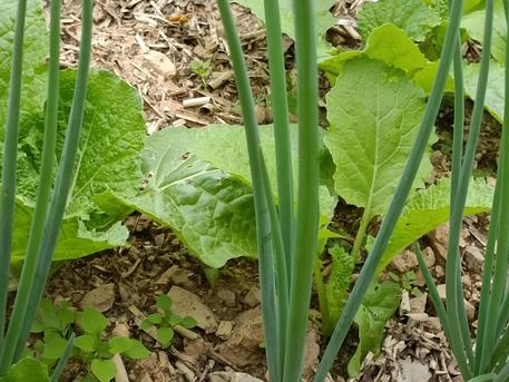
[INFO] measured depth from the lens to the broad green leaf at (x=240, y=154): 0.764 metres
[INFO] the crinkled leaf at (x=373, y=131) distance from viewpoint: 0.823 metres
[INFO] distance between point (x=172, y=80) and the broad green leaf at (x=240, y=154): 0.183 metres
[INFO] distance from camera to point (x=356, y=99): 0.823 metres
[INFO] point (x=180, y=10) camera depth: 0.983 metres
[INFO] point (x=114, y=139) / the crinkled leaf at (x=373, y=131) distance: 0.174 metres
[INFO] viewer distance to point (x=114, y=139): 0.769 metres
